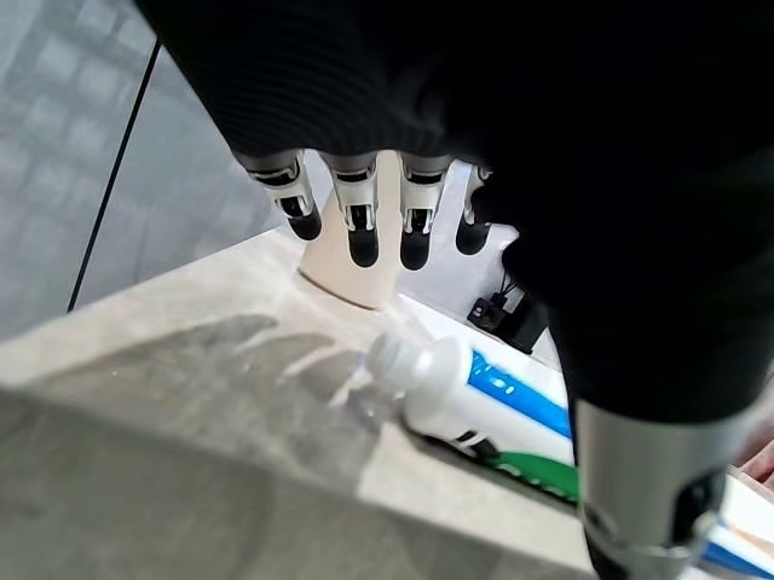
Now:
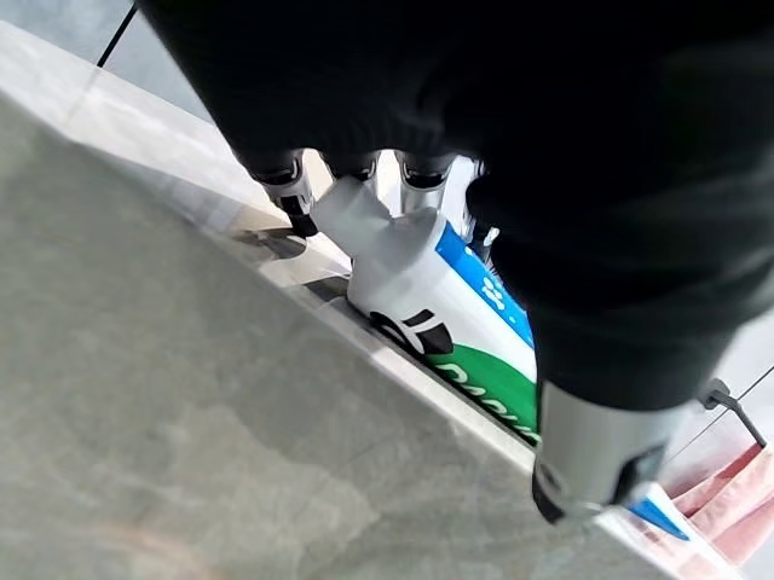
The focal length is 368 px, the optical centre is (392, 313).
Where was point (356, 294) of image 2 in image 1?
[410, 422]
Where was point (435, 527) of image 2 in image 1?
out of view
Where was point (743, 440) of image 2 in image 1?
out of view
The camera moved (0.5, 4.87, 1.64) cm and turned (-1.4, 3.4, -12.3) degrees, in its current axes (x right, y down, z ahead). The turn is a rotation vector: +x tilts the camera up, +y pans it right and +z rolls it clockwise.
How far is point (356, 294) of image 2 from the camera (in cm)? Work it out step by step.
In image 1: (410, 422)
Lens distortion: small
With the camera's turn undone = (410, 422) rotated by (1.4, -3.4, 12.3) degrees = (366, 411)
Parallax in y = 411 - 294 = 117 px
Pixels from centre = 411 - 313 = 98 px
Depth = (focal length × move down - pixels from centre × move ahead) / parallax = (368 × 4.87 - 98 × 1.64) / 117 = (1792.16 - 160.72) / 117 = 1631.44 / 117 = 13.9 cm
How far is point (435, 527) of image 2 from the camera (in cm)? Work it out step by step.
In image 1: out of view, so can't triangulate
Depth by eye ≈ 11.6 cm
